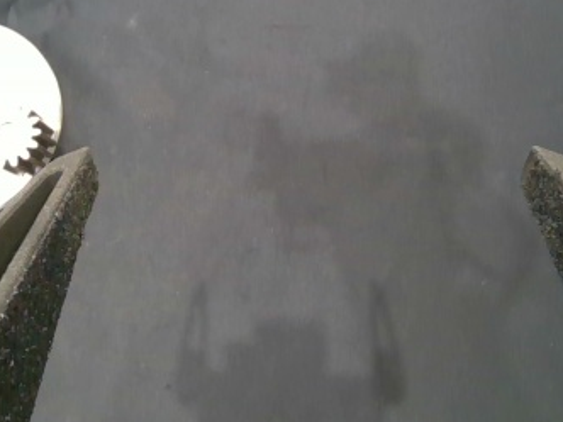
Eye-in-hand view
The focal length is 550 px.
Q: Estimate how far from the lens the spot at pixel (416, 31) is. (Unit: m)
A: 0.372 meters
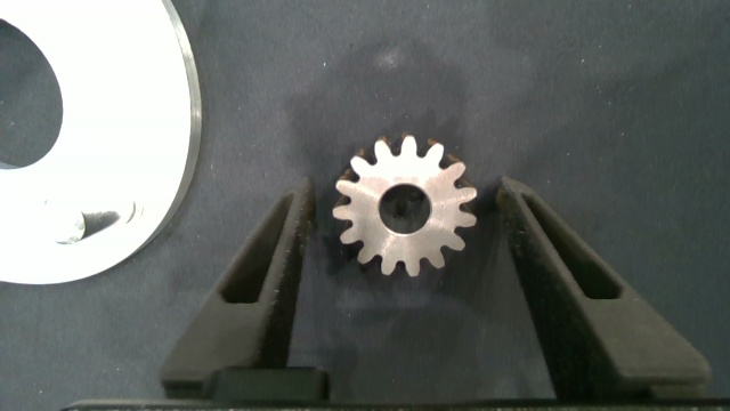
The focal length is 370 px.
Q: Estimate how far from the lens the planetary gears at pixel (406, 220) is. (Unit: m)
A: 0.127 meters
